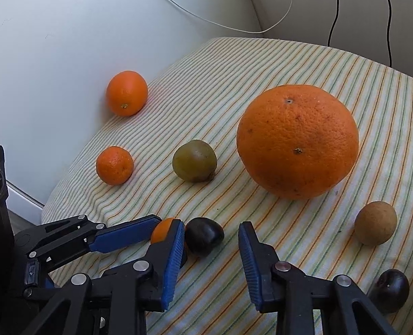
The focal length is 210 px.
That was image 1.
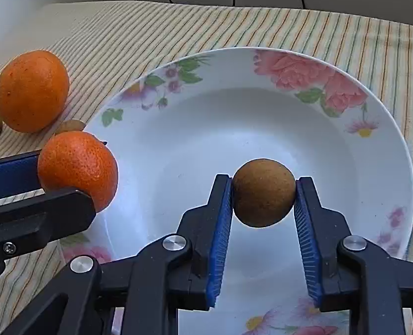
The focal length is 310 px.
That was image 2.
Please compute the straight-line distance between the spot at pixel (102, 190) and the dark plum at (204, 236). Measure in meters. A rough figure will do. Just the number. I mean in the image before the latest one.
0.14

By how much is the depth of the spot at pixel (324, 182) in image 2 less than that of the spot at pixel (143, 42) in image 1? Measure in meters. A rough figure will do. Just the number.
0.14

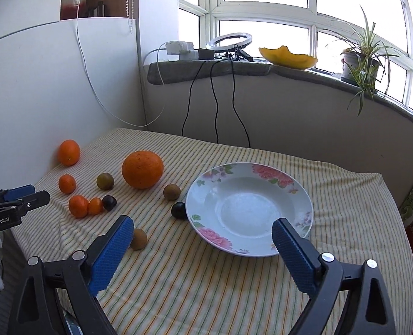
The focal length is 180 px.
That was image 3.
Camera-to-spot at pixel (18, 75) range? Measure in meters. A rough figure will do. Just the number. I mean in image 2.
0.20

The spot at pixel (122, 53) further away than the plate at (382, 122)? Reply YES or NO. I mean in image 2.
YES

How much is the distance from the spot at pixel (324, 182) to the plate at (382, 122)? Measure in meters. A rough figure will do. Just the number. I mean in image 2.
0.04

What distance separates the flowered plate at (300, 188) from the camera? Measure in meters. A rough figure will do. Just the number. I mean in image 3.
0.25

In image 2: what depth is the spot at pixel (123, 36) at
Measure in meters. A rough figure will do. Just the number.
0.29

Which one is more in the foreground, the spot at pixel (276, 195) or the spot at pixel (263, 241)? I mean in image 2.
spot at pixel (276, 195)

